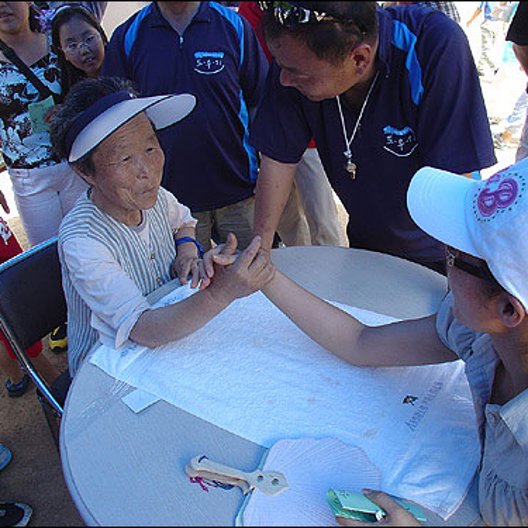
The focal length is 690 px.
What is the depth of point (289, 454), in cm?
105.3
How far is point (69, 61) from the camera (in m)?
1.98
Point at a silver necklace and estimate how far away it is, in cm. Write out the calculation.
Pixel: (354, 131)
Endpoints: (351, 179), (378, 72)
Apparent size = √((378 − 351)² + (179 − 72)²) = 110 px
Real size ≈ 23.7 cm
Distance = focal length × real size ÷ apparent size = 690 × 23.7 ÷ 110 = 148.7 cm
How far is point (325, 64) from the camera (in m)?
1.26
